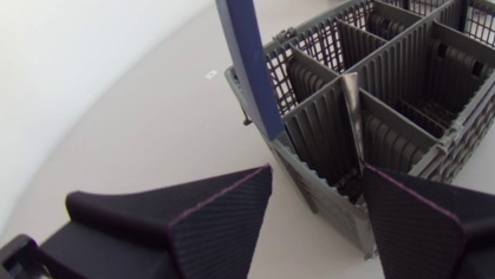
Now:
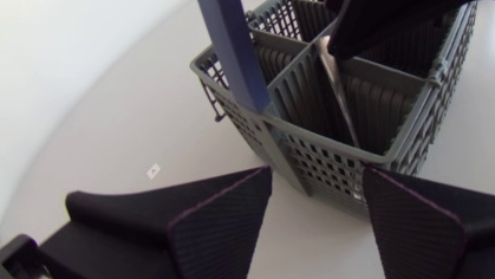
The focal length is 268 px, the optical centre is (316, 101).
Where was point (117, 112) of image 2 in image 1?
[112, 141]
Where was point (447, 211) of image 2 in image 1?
on the gripper
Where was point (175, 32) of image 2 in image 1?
[171, 58]
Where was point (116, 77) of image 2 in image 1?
[112, 102]
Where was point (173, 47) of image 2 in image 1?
[168, 75]
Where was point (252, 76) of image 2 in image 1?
moved
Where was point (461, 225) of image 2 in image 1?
on the gripper
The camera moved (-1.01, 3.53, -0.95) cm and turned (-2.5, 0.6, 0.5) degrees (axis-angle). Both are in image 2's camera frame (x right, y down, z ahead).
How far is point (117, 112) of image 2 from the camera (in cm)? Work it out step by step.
Match in image 1: (112, 141)
Lens distortion: too large to triangulate
Depth by eye ~ 35.5 cm
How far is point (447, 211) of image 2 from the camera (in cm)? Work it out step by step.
Match in image 1: it moves with the camera, so can't triangulate
Depth by eye ~ 5.0 cm
